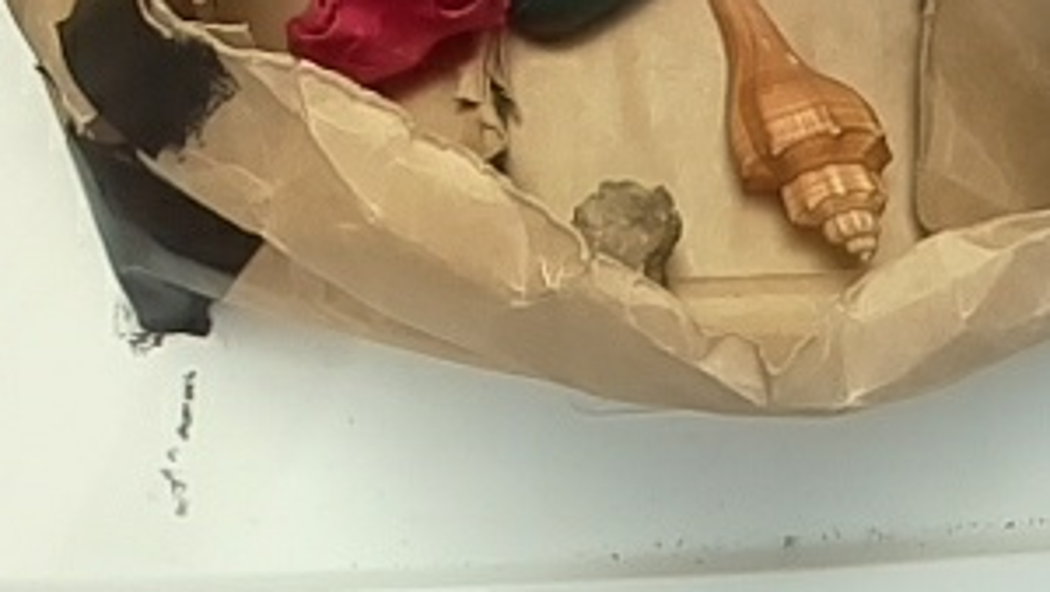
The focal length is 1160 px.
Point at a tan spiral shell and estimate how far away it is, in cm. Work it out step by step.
Position in the image: (806, 134)
Edge pixels: (737, 155), (820, 75)
Apparent span = √((820 - 737)² + (155 - 75)²) = 115 px
Actual span ≈ 2.6 cm
Distance from the camera = focal length · actual span / apparent span = 1160 · 2.6 / 115 = 26.2 cm
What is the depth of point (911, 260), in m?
0.169
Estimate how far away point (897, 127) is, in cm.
28.9
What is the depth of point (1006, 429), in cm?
28.5
